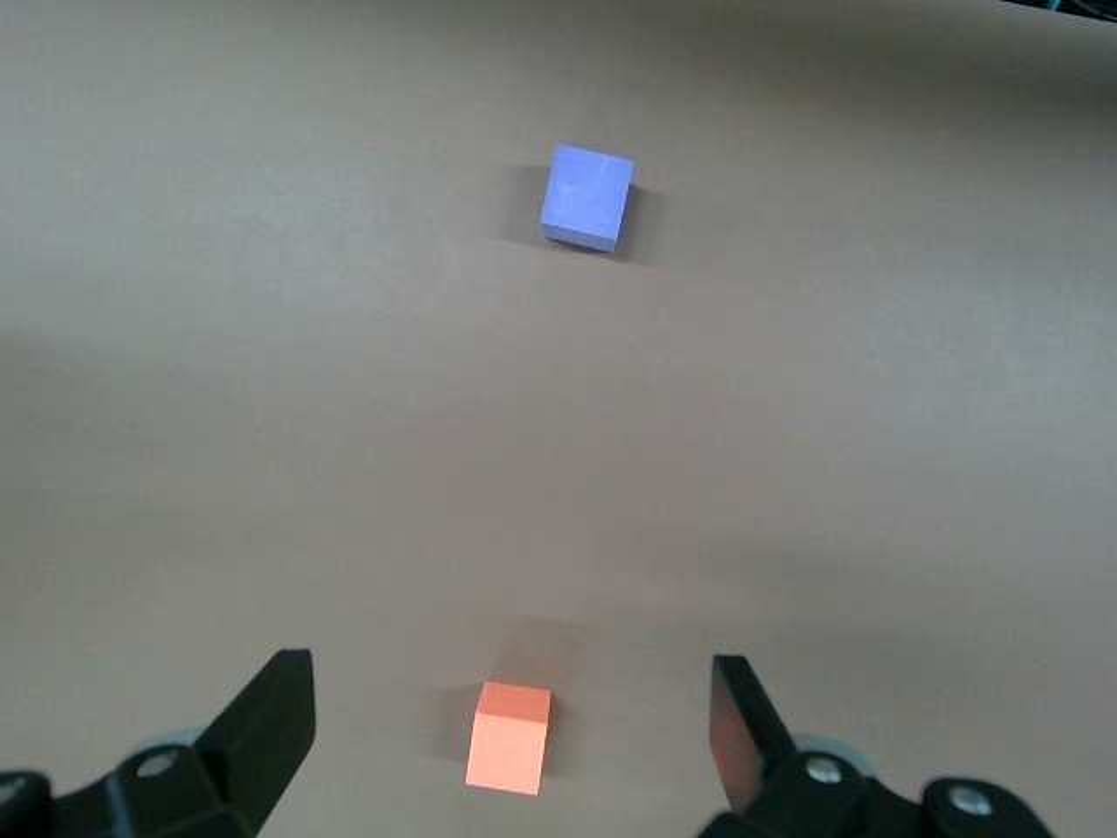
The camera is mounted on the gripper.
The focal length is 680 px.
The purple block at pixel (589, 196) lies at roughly 20.1in from the camera.
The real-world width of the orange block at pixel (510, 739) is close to 2.5in.
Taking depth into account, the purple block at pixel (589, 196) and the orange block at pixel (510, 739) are 17.2in apart.
